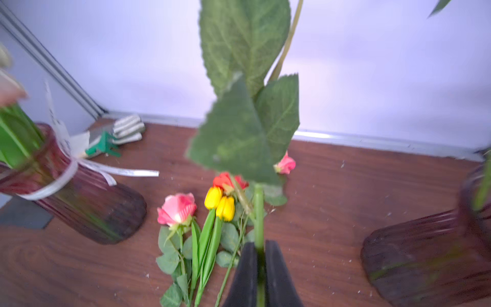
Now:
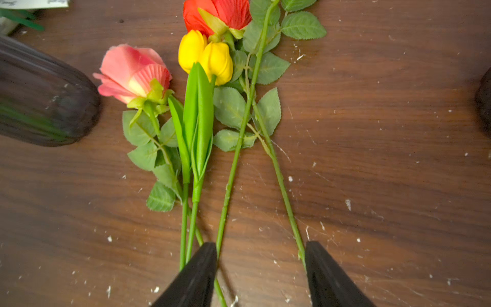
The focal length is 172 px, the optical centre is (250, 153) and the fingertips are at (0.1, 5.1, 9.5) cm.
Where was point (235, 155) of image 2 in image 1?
[227, 272]
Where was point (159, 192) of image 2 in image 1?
[172, 293]
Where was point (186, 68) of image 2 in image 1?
[208, 208]
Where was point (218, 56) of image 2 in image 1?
[227, 207]
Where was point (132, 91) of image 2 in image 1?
[174, 220]
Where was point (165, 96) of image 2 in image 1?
[190, 221]
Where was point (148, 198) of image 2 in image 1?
[162, 296]
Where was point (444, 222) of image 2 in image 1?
out of view
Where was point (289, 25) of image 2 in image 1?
[268, 195]
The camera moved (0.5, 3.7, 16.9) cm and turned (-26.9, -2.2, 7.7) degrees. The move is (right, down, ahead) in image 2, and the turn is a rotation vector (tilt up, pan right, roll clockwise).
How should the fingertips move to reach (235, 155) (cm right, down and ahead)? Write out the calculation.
Match in image 1: (227, 272)
Lens distortion: small, but non-square pixels can throw off triangulation
Depth ≈ 18.8 cm
Right of the camera = (x - centre x) × depth / focal length = (235 - 250) × 18.8 / 172 = -1.6 cm
Down from the camera = (y - centre y) × depth / focal length = (155 - 153) × 18.8 / 172 = 0.2 cm
Offset = (right, down, depth) - fingertips = (-1.6, 0.2, 18.8) - (0.1, 5.1, 9.5) = (-1.7, -4.9, 9.3) cm
Is that point where the fingertips would close? no
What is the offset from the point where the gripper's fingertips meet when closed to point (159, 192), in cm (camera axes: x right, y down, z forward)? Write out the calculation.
Match in image 1: (172, 293)
Lens distortion: small, but non-square pixels can throw off triangulation
Depth ≈ 18.9 cm
Right of the camera ≈ -10.0 cm
Down from the camera ≈ 4.0 cm
Offset = (right, down, depth) - fingertips = (-10.0, 4.0, 18.9) - (0.1, 5.1, 9.5) = (-10.1, -1.1, 9.4) cm
Is that point where the fingertips would close? no
